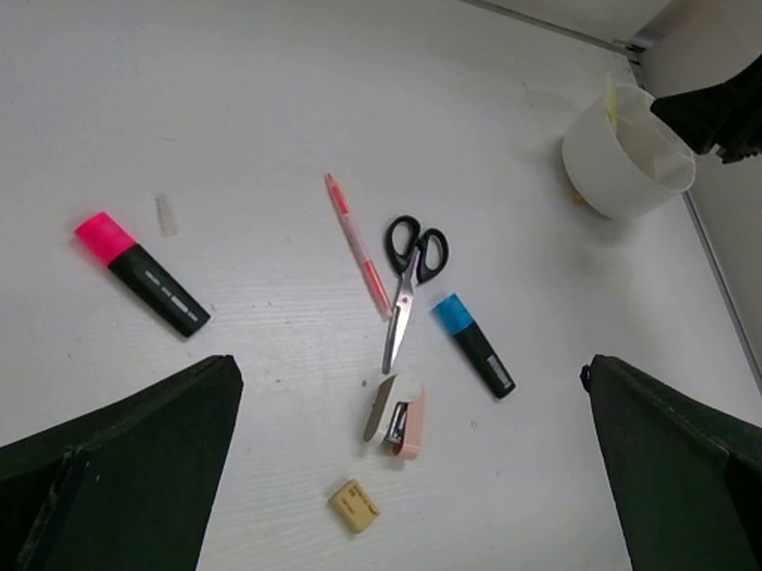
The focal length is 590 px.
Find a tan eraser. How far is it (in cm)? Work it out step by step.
Location: (354, 506)
Opposite edges: (339, 487), (368, 525)
Span in the image = √((368 - 339)² + (525 - 487)²) = 48 px
True span ≈ 3.5 cm
Distance from the camera = focal length × true span / span in the image = 590 × 3.5 / 48 = 43.0 cm
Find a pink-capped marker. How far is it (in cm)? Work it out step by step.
Location: (142, 266)
Opposite edges: (84, 221), (201, 326)
Span in the image = √((201 - 84)² + (326 - 221)²) = 157 px
True span ≈ 10.5 cm
Distance from the camera = focal length × true span / span in the image = 590 × 10.5 / 157 = 39.5 cm
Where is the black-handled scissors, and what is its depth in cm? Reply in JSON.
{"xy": [410, 273], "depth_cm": 53.5}
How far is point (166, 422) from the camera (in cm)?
11.0
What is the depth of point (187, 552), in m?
0.12
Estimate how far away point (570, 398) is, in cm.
58.5
